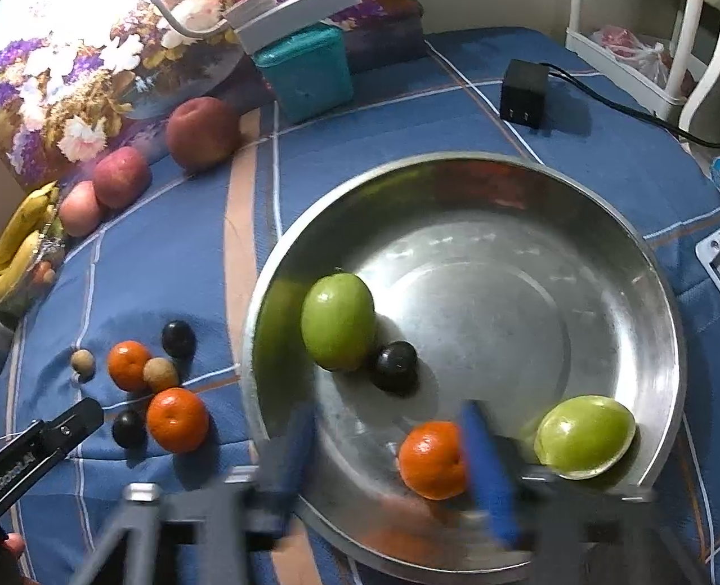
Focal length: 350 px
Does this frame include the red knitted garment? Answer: no
